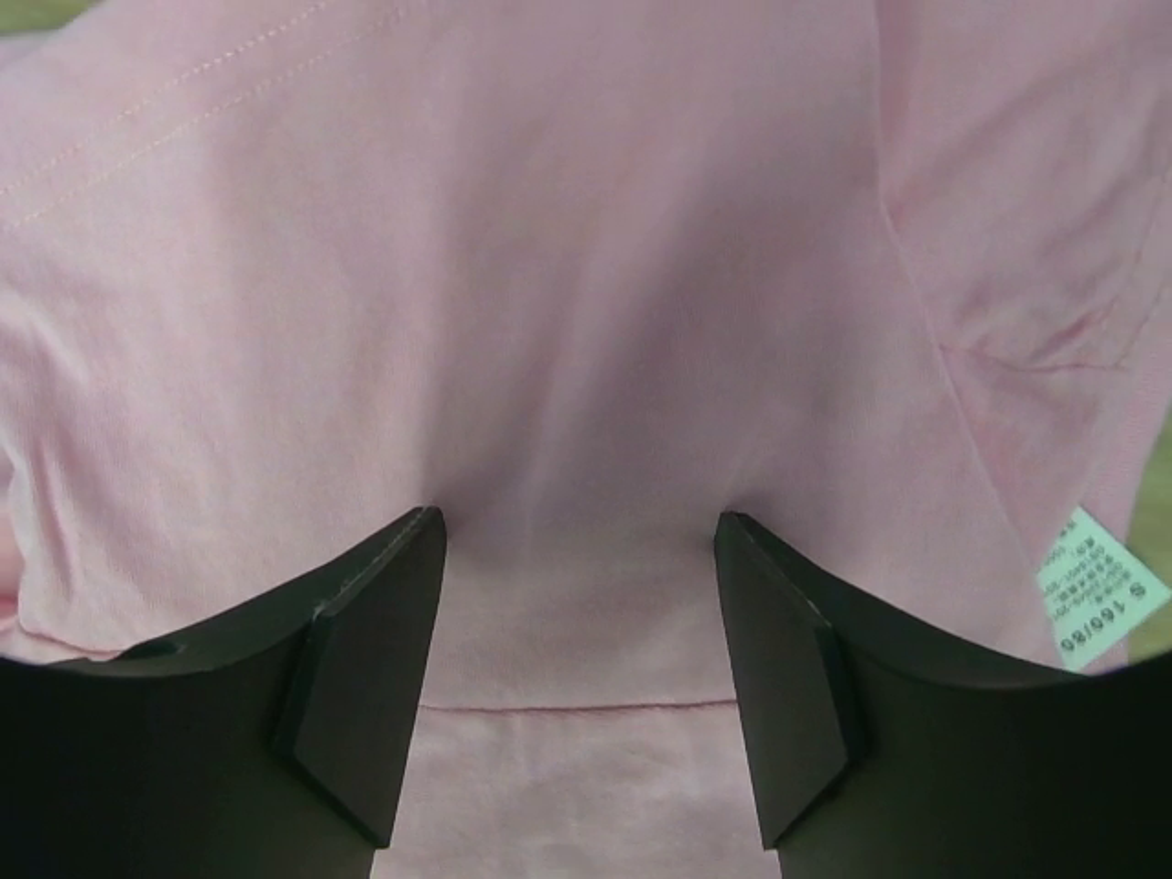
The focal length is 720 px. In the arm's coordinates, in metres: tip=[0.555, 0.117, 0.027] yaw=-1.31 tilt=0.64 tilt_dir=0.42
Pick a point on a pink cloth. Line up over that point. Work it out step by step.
Pink cloth: pixel (588, 279)
Where the gripper would land: (580, 511)
Offset right in the image ≈ 0.002 m
Offset up in the image ≈ 0.050 m
Image right, in the arm's axes = (cos(yaw), sin(yaw)) = (cos(-1.31), sin(-1.31)) = (0.258, -0.966)
Image up, in the arm's axes = (-sin(yaw), cos(yaw)) = (0.966, 0.258)
Move = offset right × image right + offset up × image up = 0.002 × (0.258, -0.966) + 0.050 × (0.966, 0.258) = (0.049, 0.011) m
Target = tip + move = (0.555, 0.117) + (0.049, 0.011) = (0.604, 0.128) m
Distance to move = √(0.049² + 0.011²) = 0.050 m
Lined up before moving (within 0.02 m)? 0.050 ≥ 0.02, so no
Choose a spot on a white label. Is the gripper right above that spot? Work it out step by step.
White label: pixel (1101, 590)
Where the gripper would land: (580, 511)
Offset right in the image ≈ 0.115 m
Offset up in the image ≈ -0.016 m
Image right, in the arm's axes = (cos(yaw), sin(yaw)) = (cos(-1.31), sin(-1.31)) = (0.258, -0.966)
Image up, in the arm's axes = (-sin(yaw), cos(yaw)) = (0.966, 0.258)
Move = offset right × image right + offset up × image up = 0.115 × (0.258, -0.966) + (-0.016) × (0.966, 0.258) = (0.014, -0.115) m
Target = tip + move = (0.555, 0.117) + (0.014, -0.115) = (0.569, 0.002) m
Distance to move = √(0.014² + (-0.115)²) = 0.116 m
Lined up (within 0.02 m)? 0.116 ≥ 0.02, so no
